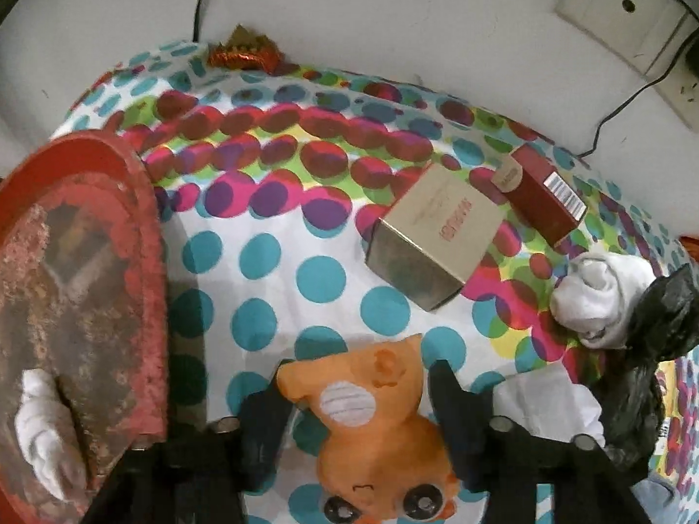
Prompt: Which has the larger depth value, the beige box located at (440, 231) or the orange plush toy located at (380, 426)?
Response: The beige box is farther.

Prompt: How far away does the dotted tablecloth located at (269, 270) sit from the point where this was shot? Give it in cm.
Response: Its depth is about 14.4 centimeters.

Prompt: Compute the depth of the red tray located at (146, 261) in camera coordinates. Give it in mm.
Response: The red tray located at (146, 261) sits about 99 millimeters away.

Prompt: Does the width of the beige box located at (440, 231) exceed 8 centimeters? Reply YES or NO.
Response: NO

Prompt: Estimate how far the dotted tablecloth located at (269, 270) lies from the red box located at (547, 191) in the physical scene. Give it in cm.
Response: Close to 16.6 centimeters.

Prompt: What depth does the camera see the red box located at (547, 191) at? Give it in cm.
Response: Roughly 15.1 centimeters from the viewpoint.

